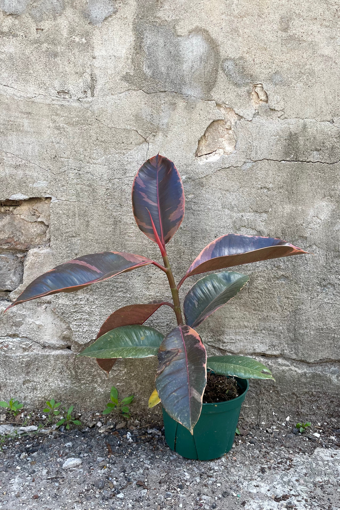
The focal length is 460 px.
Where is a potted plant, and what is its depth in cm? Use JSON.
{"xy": [182, 339], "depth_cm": 77.0}
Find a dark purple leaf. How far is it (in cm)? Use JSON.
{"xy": [81, 274], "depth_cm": 74.1}
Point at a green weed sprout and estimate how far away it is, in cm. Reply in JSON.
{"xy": [118, 404], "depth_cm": 99.1}
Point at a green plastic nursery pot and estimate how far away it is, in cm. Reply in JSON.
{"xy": [207, 429], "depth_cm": 85.5}
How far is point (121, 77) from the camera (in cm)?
93.2
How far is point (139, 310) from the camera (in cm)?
83.4
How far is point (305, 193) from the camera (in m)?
0.965
